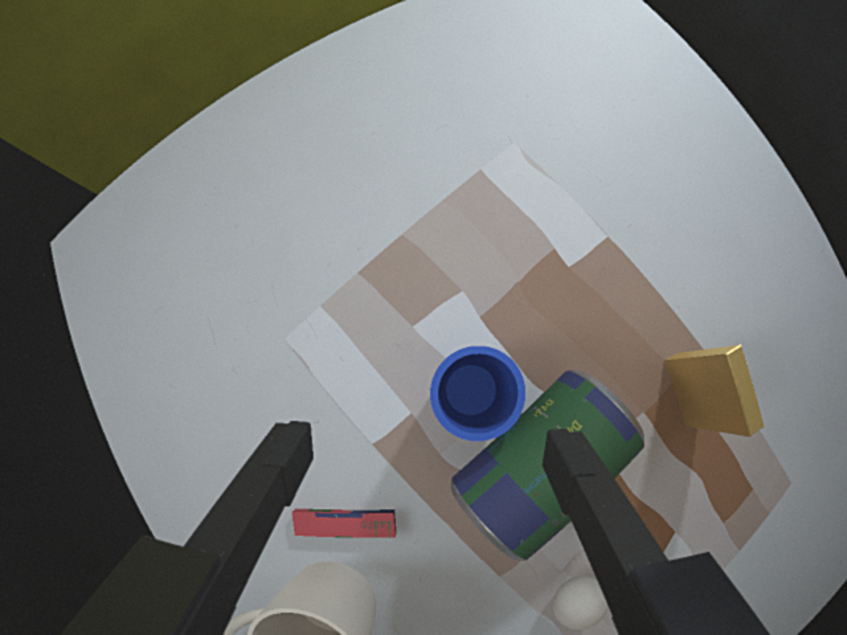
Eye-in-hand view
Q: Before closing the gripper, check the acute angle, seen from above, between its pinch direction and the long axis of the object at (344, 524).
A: Approx. 5°.
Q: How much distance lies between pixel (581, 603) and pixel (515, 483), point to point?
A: Approx. 12 centimeters.
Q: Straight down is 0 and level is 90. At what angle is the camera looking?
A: Approx. 8°.
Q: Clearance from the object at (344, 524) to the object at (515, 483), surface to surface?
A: Approx. 5 centimeters.
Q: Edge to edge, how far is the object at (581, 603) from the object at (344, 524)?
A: Approx. 13 centimeters.
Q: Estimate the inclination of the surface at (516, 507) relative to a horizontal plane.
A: Approx. 10°.
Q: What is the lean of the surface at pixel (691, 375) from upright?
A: Approx. 0°.
